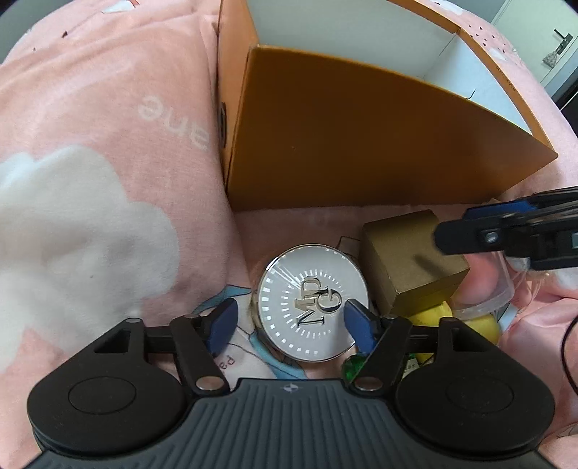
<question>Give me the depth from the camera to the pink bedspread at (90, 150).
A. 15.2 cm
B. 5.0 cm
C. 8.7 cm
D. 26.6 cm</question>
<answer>C</answer>
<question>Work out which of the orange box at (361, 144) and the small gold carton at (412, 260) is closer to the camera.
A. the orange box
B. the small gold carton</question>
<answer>A</answer>
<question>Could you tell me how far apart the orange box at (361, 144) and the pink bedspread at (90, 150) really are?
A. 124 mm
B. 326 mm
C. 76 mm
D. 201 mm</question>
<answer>A</answer>
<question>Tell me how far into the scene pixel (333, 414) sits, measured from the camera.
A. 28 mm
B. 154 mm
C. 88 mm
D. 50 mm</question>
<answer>D</answer>
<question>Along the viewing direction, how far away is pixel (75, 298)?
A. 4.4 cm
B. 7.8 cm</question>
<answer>B</answer>
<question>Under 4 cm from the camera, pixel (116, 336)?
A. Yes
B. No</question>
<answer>B</answer>
